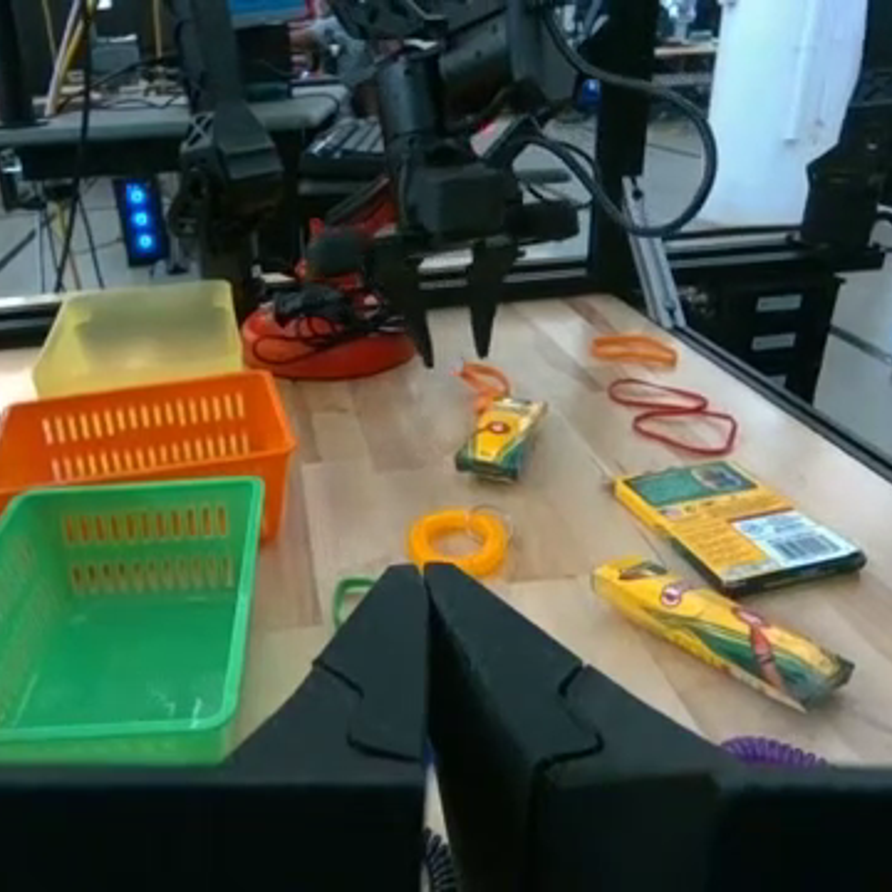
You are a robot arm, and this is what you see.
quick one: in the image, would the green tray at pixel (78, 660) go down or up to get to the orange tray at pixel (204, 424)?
up
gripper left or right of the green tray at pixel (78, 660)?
right
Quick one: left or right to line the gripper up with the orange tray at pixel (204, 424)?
left
